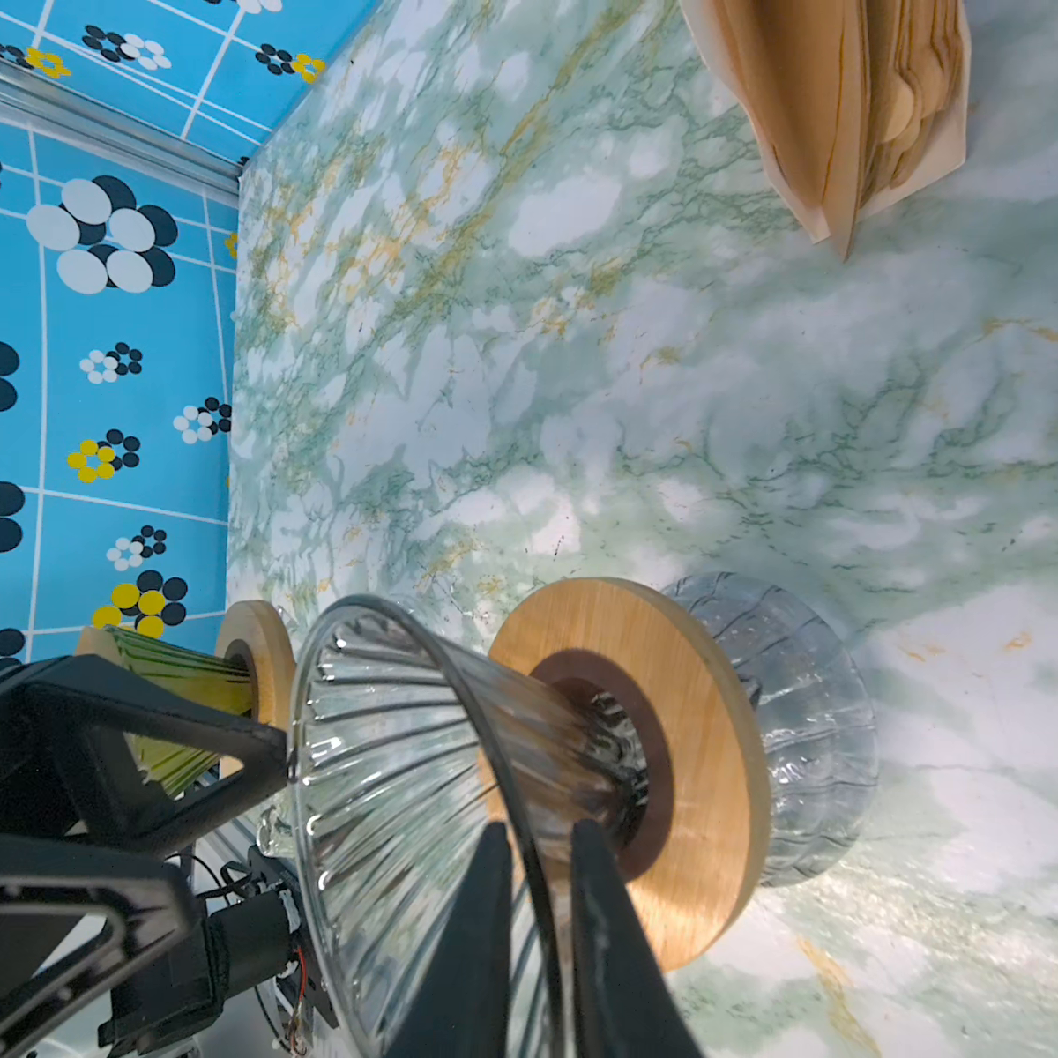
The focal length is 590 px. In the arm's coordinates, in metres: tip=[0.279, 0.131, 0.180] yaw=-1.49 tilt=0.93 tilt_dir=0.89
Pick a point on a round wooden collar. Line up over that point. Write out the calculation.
Round wooden collar: at (609, 619)
Where the gripper would land: (721, 764)
Gap right in the picture: about -0.032 m
Gap up in the picture: about 0.032 m
Picture right, in the arm's axes = (cos(yaw), sin(yaw)) = (cos(-1.49), sin(-1.49)) = (0.081, -0.997)
Picture up, in the arm's axes = (-sin(yaw), cos(yaw)) = (0.997, 0.081)
Move = gap right * picture right + gap up * picture up = -0.032 * (0.081, -0.997) + 0.032 * (0.997, 0.081) = (0.029, 0.034) m
New position = tip + move = (0.279, 0.131) + (0.029, 0.034) = (0.308, 0.165) m
Distance to move = sqrt(0.029^2 + 0.034^2) = 0.045 m
Lined up to begin with (within 0.02 m)? 0.045 >= 0.02, so no
